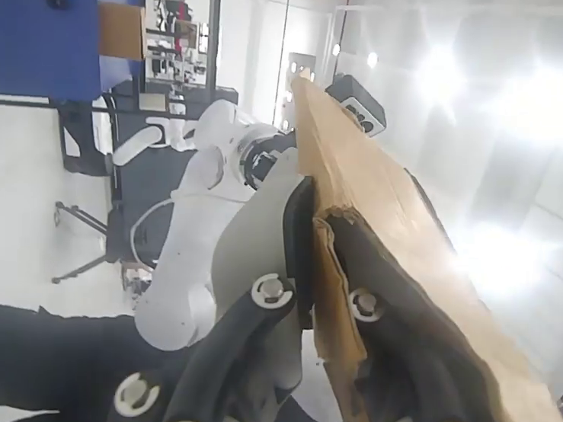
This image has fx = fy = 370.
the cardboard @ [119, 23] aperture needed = 3 in
